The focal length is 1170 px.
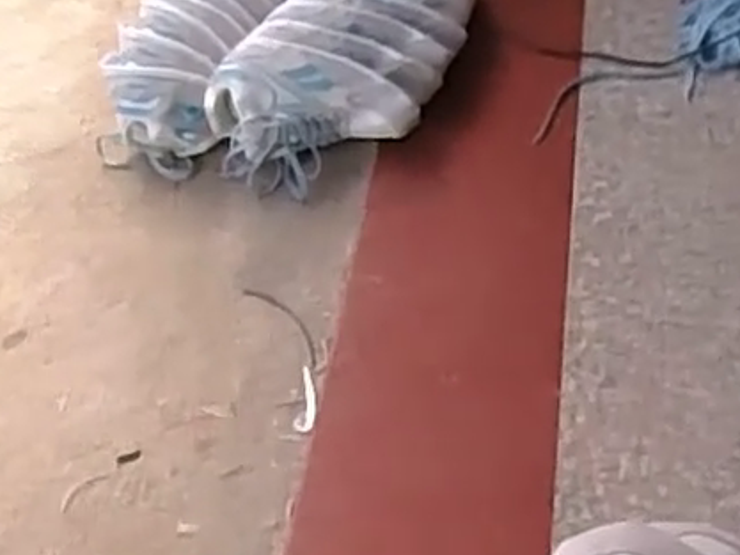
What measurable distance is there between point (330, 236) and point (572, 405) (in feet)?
1.062

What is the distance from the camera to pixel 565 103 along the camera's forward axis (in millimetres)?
1324

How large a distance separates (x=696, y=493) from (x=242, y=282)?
0.492 meters

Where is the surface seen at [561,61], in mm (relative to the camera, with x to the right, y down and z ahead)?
(221, -251, 1380)

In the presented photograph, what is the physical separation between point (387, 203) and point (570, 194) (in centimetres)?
19.0

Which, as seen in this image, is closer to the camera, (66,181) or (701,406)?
(701,406)

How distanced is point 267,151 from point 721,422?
0.541 m

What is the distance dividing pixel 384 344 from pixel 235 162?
0.317 metres

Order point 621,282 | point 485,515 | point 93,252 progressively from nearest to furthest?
point 485,515 → point 621,282 → point 93,252

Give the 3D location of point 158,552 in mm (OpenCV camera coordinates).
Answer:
(-184, 239, 1013)

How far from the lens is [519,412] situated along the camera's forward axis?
1065mm

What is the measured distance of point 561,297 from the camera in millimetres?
1155

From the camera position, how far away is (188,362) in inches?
45.54

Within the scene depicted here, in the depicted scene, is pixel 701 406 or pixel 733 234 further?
pixel 733 234

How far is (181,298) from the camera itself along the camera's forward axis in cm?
122.2

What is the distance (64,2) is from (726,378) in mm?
1028

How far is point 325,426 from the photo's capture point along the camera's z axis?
106.3 centimetres

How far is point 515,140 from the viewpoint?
127.9 cm

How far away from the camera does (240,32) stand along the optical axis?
1.323 meters

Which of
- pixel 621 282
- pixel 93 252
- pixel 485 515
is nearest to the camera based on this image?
pixel 485 515

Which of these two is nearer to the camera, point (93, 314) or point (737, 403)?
point (737, 403)

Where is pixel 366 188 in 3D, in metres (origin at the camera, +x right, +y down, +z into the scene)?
(-0.004, -0.096, 1.278)

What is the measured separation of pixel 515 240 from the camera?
1.193 m
